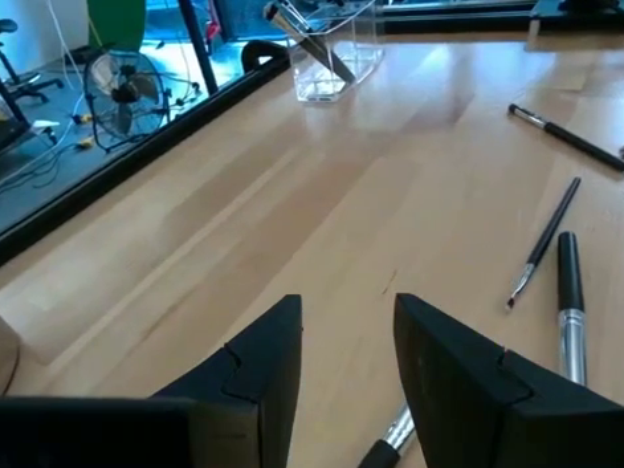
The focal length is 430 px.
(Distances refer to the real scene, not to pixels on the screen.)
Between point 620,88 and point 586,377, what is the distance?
340 mm

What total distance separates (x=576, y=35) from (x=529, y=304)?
0.465 metres

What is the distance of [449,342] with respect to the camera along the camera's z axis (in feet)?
0.252

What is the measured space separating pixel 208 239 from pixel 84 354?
0.399 ft

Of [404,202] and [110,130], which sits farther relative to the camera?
[110,130]

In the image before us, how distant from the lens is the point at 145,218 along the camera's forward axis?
1.260 ft

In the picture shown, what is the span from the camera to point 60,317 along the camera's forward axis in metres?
0.298

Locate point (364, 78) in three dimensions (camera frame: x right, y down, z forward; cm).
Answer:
(6.7, -19.7, 55.1)

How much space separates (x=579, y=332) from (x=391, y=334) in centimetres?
9.3

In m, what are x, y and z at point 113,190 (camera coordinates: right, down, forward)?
(-0.207, -0.045, 0.438)

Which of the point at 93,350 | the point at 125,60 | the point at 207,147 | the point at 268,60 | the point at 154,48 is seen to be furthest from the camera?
the point at 154,48

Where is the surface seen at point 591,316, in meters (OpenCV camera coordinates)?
(0.147, 0.043, 0.229)

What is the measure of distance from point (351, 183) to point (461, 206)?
9.3cm

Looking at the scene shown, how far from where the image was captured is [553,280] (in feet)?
0.824

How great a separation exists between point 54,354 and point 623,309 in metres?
0.336

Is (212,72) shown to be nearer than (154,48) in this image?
Yes

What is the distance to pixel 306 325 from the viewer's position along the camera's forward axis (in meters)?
0.255

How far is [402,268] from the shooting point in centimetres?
27.9

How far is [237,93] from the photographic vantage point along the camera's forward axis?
571 mm

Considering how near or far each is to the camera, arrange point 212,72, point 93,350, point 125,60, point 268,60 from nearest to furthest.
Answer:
point 93,350 < point 268,60 < point 125,60 < point 212,72

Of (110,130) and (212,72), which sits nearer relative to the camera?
(110,130)

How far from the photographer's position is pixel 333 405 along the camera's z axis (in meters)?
0.213

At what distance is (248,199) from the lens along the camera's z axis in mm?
377
